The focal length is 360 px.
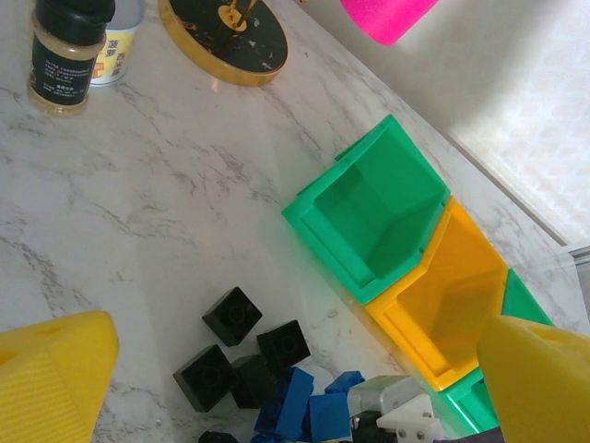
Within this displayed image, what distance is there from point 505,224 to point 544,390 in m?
0.700

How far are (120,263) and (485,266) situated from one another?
0.410m

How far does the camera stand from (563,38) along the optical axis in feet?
1.687

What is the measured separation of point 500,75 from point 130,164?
1.894 feet

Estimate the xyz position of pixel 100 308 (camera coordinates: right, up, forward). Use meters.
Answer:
(-0.132, -0.061, 0.245)

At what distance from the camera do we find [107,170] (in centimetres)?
28.3

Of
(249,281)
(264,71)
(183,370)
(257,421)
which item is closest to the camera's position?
(183,370)

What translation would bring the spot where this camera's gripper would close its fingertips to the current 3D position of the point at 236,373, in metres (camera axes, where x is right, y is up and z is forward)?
(-0.041, -0.079, 0.159)

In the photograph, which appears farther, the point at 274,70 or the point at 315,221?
the point at 274,70

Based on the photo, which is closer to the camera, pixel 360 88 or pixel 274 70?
pixel 274 70

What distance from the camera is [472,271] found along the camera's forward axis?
0.458m

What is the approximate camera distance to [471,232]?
1.420 ft

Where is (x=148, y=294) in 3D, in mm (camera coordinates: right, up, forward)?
(-107, -55, 266)

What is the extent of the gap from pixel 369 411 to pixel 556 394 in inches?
5.23

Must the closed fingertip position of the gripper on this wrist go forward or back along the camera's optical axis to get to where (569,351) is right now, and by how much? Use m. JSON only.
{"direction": "back", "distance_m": 0.023}

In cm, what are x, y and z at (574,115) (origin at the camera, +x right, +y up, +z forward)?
(47.3, 17.5, 60.0)

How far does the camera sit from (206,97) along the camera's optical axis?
0.371 metres

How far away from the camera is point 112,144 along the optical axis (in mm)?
294

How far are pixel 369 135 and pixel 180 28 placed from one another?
0.725ft

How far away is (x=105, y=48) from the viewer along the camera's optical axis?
0.891ft

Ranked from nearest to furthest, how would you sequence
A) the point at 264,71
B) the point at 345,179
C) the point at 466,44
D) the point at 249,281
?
the point at 249,281 < the point at 264,71 < the point at 345,179 < the point at 466,44

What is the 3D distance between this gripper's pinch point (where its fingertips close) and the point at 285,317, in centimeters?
23.8

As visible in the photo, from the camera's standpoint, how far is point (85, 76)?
0.251 meters

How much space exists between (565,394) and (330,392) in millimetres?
277

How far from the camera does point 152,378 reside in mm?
246

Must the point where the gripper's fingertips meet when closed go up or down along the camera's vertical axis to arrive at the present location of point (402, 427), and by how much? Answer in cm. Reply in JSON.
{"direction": "down", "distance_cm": 7.5}
